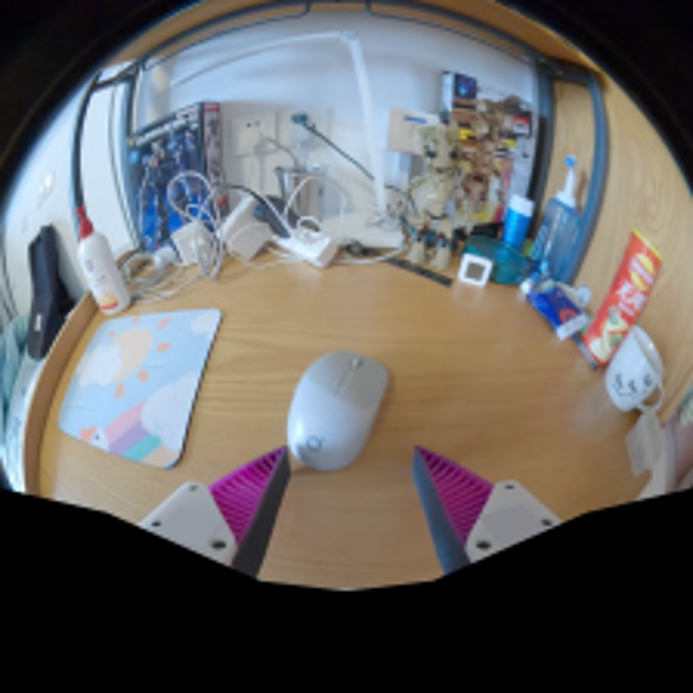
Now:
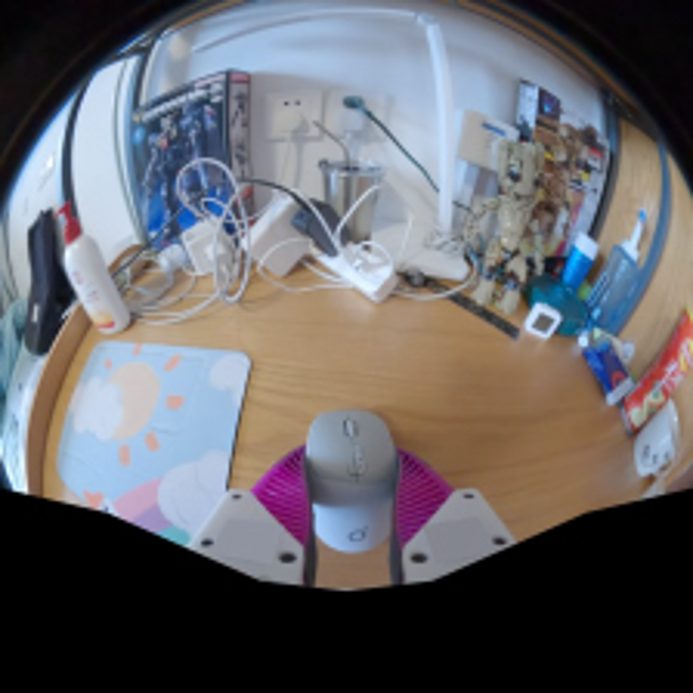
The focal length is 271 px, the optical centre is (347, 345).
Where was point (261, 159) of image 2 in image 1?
[231, 171]
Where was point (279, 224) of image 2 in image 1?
[244, 216]
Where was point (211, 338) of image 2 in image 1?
[194, 304]
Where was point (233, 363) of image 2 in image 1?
[209, 315]
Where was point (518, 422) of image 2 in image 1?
[446, 343]
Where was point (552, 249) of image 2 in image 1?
[489, 215]
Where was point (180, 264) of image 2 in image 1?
[171, 260]
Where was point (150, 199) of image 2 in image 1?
[144, 210]
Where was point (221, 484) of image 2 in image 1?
[190, 394]
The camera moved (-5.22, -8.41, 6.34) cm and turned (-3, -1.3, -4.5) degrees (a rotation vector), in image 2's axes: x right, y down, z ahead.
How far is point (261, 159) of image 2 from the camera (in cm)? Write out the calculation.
Match in image 1: (231, 171)
Lens distortion: too large to triangulate
Estimated depth ≈ 33.8 cm
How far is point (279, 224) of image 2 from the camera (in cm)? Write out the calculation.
Match in image 1: (244, 216)
Lens distortion: too large to triangulate
Estimated depth ≈ 28.0 cm
